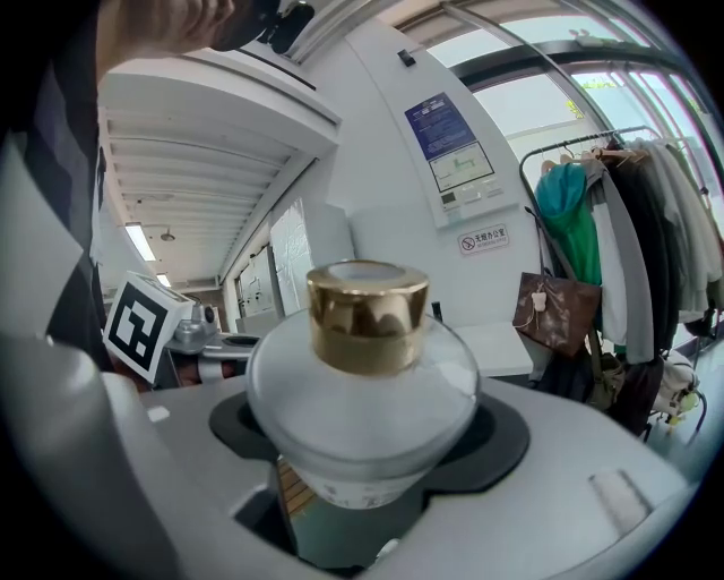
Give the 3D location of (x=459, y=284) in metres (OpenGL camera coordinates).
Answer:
(0.492, 0.014, -0.810)

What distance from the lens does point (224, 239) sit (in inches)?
101.51

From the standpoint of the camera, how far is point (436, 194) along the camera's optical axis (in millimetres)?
788

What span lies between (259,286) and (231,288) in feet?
10.25

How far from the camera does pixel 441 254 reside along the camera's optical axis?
0.85 meters

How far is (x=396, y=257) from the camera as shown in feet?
3.32

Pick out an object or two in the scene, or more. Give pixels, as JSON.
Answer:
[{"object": "gold cap", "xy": [368, 313]}, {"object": "bottle", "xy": [363, 407]}]

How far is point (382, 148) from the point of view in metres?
0.96

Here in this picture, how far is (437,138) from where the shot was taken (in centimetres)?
72.3

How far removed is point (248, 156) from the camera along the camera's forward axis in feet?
4.13

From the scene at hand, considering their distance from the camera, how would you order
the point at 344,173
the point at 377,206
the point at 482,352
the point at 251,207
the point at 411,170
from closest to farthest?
1. the point at 482,352
2. the point at 411,170
3. the point at 377,206
4. the point at 344,173
5. the point at 251,207

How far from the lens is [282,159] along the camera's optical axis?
1459 mm

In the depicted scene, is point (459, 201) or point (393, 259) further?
point (393, 259)

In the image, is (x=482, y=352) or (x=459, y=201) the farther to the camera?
(x=459, y=201)

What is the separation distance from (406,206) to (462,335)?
2.486 ft

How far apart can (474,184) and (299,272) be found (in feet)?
3.32

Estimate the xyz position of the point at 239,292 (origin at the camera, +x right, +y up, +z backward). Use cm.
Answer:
(-281.1, -11.6, -336.0)

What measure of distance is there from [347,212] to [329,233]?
0.34 metres
